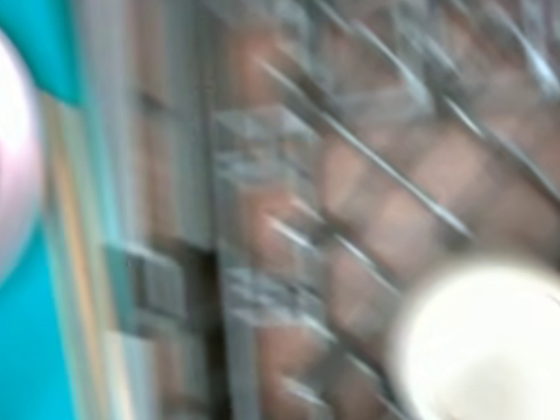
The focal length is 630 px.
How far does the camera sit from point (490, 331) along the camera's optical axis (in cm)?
16.7

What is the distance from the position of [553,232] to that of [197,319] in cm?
15.4

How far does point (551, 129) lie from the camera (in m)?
0.263

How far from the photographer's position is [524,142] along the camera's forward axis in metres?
0.267

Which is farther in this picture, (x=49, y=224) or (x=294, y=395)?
(x=49, y=224)

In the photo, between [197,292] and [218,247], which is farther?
[218,247]

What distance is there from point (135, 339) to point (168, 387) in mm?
24

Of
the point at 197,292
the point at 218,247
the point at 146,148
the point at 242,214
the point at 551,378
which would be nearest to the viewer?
the point at 551,378

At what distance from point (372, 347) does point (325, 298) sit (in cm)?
3.1

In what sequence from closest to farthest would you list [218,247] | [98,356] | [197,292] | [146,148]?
[146,148]
[197,292]
[218,247]
[98,356]

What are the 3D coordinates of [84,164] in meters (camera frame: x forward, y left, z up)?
(0.332, 0.100, 0.023)

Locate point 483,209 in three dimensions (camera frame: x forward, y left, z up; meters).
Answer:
(0.273, -0.089, 0.000)

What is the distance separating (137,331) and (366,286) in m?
0.113

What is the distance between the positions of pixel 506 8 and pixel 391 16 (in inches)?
1.90

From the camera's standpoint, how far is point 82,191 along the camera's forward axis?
0.332 meters

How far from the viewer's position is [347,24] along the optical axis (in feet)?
0.935

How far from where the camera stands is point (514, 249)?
10.63 inches

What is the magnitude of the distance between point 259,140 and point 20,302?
0.160 meters

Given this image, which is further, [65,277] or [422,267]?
[65,277]

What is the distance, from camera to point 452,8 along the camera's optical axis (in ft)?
0.894

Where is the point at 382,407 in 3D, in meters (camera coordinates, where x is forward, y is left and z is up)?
(0.280, -0.047, -0.090)

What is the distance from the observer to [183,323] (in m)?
0.240

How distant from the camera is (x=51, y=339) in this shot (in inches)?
13.27
